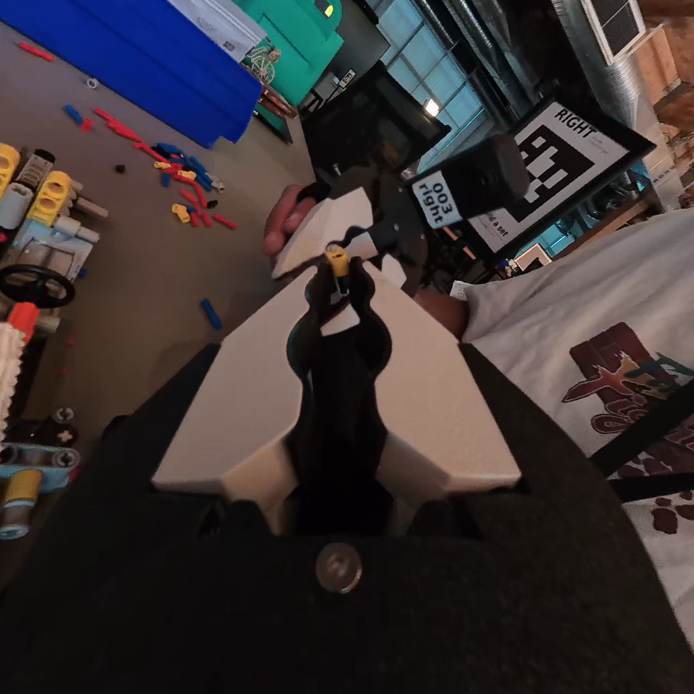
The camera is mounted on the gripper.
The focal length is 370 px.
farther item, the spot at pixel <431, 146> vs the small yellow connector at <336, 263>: the spot at pixel <431, 146>
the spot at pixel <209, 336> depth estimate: 23.9 centimeters
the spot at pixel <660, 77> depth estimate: 363.2 centimeters
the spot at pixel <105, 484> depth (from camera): 6.6 centimeters
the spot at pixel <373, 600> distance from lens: 5.0 centimeters
